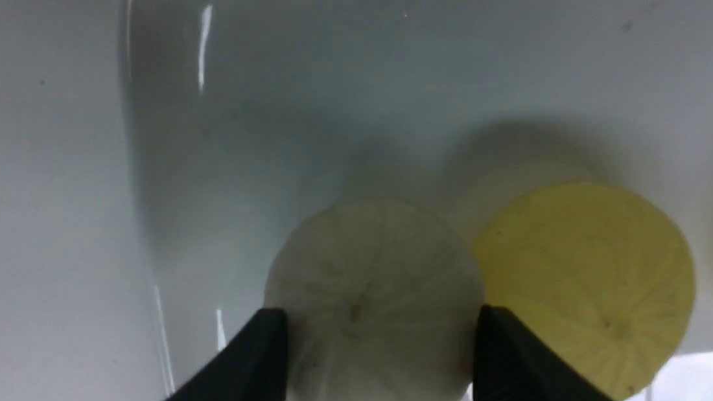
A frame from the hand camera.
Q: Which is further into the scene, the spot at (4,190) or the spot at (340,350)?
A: The spot at (4,190).
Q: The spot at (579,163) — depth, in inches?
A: Around 6.1in.
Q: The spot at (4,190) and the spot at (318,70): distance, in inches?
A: Straight line: 3.5in.
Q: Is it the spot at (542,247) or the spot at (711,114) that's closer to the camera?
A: Going with the spot at (542,247).
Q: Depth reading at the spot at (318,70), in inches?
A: Estimated at 5.7in.
